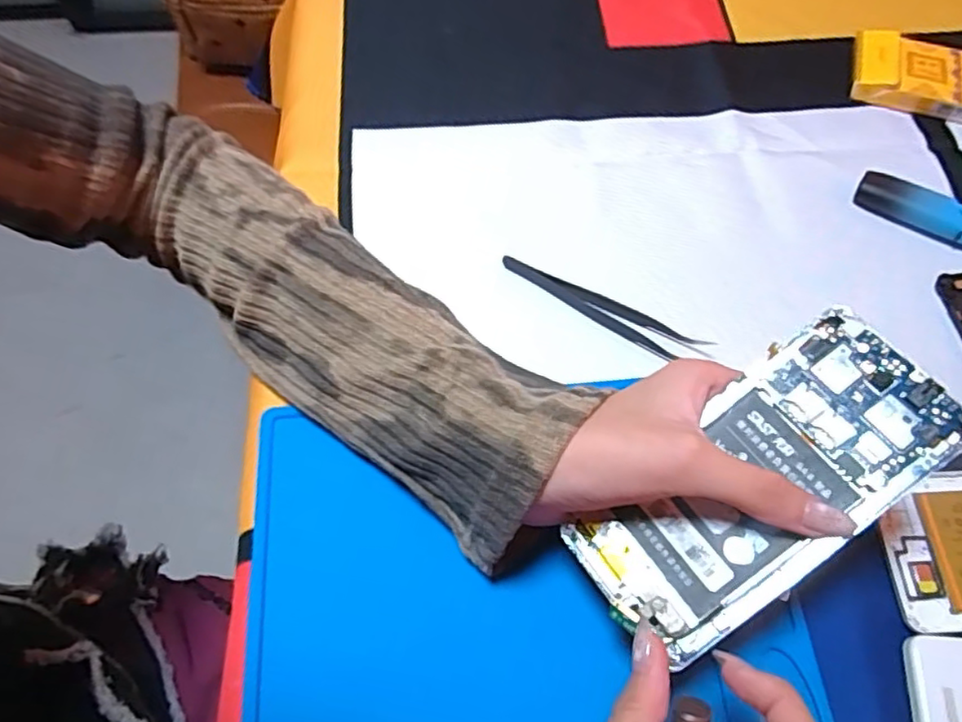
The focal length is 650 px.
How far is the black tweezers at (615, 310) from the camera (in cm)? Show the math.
Opposite edges: (502, 257), (689, 347)
Actual size parallel to the image plane ≈ 10.7 cm
Size in pixels = √((689 − 502)² + (347 − 257)²) = 208 px
Distance = focal length × actual size ÷ size in pixels = 650 × 10.7 ÷ 208 = 33.4 cm
